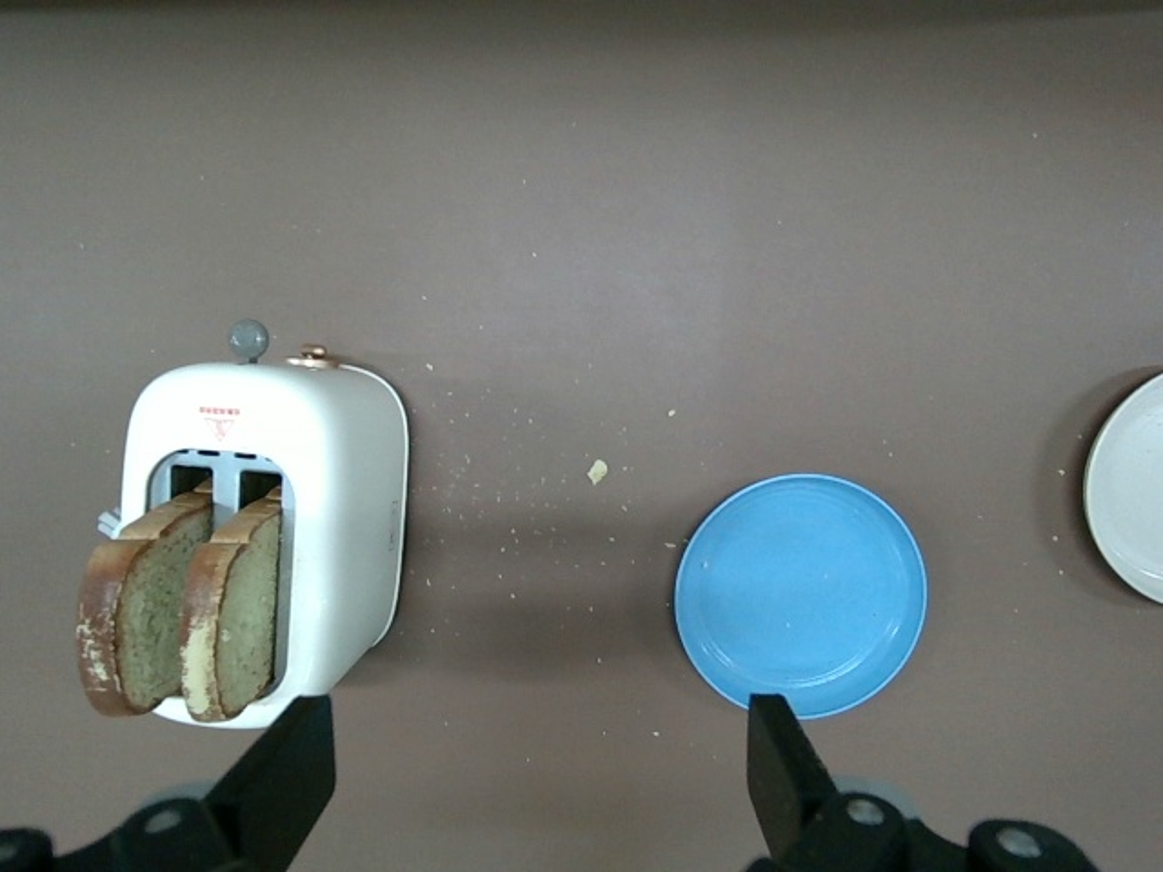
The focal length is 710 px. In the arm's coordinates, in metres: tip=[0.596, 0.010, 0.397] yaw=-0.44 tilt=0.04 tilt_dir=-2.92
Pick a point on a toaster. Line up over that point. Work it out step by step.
Toaster: pixel (309, 426)
Spot straight below the gripper: (589, 465)
Gap right in the image ≈ -0.159 m
Gap up in the image ≈ 0.048 m
Image right, in the arm's axes = (cos(yaw), sin(yaw)) = (cos(-0.44), sin(-0.44)) = (0.905, -0.426)
Image up, in the arm's axes = (-sin(yaw), cos(yaw)) = (0.426, 0.905)
Move = gap right * image right + gap up * image up = -0.159 * (0.905, -0.426) + 0.048 * (0.426, 0.905) = (-0.123, 0.111) m
New position = tip + move = (0.596, 0.010) + (-0.123, 0.111) = (0.473, 0.121) m
Distance to move = sqrt((-0.123)^2 + 0.111^2) = 0.166 m
Lined up already (within 0.02 m)? 0.166 >= 0.02, so no
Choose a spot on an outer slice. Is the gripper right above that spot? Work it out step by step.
Outer slice: pixel (135, 573)
Spot straight below the gripper: (589, 465)
Gap right in the image ≈ -0.226 m
Gap up in the image ≈ -0.021 m
Image right, in the arm's axes = (cos(yaw), sin(yaw)) = (cos(-0.44), sin(-0.44)) = (0.905, -0.426)
Image up, in the arm's axes = (-sin(yaw), cos(yaw)) = (0.426, 0.905)
Move = gap right * image right + gap up * image up = -0.226 * (0.905, -0.426) + (-0.021) * (0.426, 0.905) = (-0.213, 0.077) m
New position = tip + move = (0.596, 0.010) + (-0.213, 0.077) = (0.383, 0.087) m
Distance to move = sqrt((-0.213)^2 + 0.077^2) = 0.226 m
Lined up (within 0.02 m)? 0.226 >= 0.02, so no
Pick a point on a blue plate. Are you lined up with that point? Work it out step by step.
Blue plate: pixel (802, 591)
Spot straight below the gripper: (589, 465)
Gap right in the image ≈ 0.171 m
Gap up in the image ≈ -0.103 m
Image right, in the arm's axes = (cos(yaw), sin(yaw)) = (cos(-0.44), sin(-0.44)) = (0.905, -0.426)
Image up, in the arm's axes = (-sin(yaw), cos(yaw)) = (0.426, 0.905)
Move = gap right * image right + gap up * image up = 0.171 * (0.905, -0.426) + (-0.103) * (0.426, 0.905) = (0.111, -0.166) m
New position = tip + move = (0.596, 0.010) + (0.111, -0.166) = (0.707, -0.156) m
Distance to move = sqrt(0.111^2 + (-0.166)^2) = 0.200 m
Lined up (within 0.02 m)? 0.200 >= 0.02, so no
